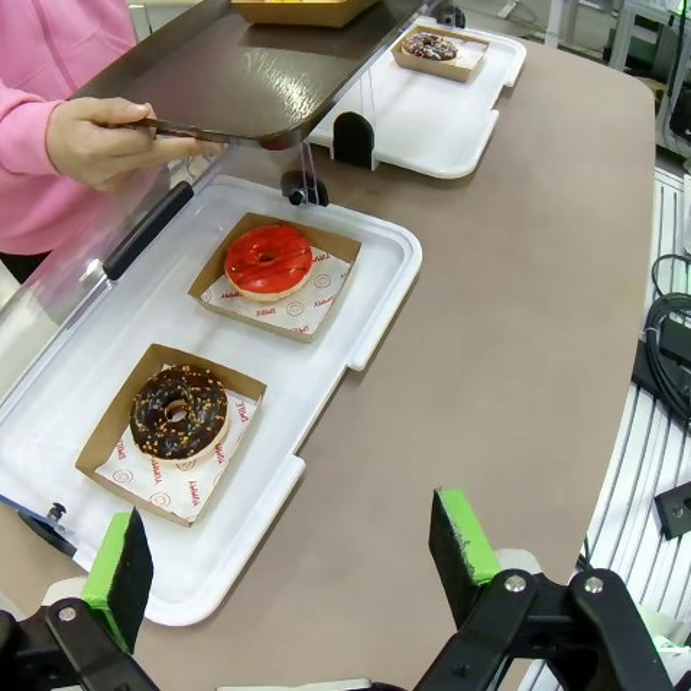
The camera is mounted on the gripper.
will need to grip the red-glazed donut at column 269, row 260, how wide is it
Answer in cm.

Around 9.3 centimeters

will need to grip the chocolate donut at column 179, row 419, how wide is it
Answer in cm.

Around 8.9 centimeters

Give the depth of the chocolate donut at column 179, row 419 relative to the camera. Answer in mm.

Around 456 millimeters

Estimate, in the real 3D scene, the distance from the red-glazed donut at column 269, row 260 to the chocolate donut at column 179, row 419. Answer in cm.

Around 19.4 centimeters

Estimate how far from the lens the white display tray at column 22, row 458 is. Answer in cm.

Around 48.8 centimeters

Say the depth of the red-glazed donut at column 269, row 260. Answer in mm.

Around 542 millimeters

